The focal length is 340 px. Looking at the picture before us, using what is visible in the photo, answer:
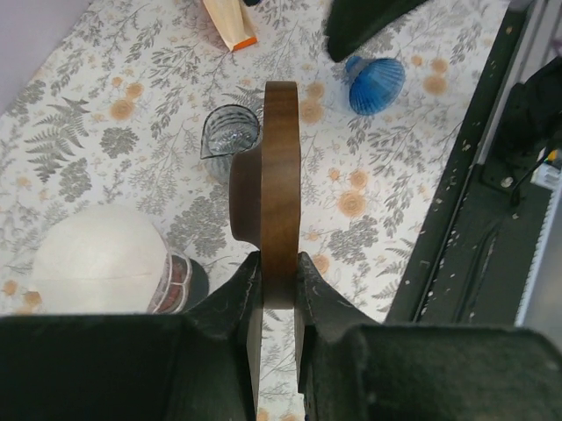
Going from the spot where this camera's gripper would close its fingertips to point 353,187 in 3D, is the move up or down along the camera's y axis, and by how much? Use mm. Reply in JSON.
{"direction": "up", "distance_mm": 60}

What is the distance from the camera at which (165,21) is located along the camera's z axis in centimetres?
62.2

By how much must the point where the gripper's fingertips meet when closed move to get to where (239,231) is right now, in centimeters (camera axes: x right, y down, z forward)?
(-1.7, -1.1, 0.3)

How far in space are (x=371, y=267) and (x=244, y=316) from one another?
44.3 cm

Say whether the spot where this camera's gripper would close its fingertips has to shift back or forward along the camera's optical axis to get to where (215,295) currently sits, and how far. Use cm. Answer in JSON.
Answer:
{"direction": "back", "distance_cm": 5.6}

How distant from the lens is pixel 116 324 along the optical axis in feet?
0.109

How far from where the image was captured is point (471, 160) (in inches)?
21.49

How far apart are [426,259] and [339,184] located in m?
0.169

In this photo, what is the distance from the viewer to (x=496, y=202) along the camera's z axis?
516mm

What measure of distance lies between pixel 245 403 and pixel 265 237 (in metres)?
0.050

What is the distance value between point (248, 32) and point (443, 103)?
0.354 meters

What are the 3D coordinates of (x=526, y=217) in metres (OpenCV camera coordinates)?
(0.366, 0.005, 0.507)

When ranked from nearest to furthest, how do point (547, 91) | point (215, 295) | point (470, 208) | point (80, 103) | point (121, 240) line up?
point (215, 295), point (121, 240), point (547, 91), point (470, 208), point (80, 103)

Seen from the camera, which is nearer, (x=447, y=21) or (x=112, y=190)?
(x=112, y=190)

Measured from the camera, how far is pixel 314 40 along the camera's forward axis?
0.606 metres

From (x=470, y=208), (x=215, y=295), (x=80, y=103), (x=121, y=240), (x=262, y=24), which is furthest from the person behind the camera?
(x=262, y=24)

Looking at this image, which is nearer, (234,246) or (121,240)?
(121,240)

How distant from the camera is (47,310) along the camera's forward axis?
10.23 inches

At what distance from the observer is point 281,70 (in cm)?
59.0

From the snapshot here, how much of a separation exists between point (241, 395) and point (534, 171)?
612mm

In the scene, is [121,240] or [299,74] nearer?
[121,240]

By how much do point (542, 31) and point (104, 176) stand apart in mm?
791

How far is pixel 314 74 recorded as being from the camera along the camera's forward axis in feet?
1.925

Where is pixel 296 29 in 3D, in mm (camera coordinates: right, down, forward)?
(25, -333, 613)

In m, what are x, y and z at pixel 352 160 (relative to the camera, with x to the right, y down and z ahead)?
(0.111, -0.085, 0.542)

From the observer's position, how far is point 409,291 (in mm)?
487

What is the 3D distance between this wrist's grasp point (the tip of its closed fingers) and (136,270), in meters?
0.171
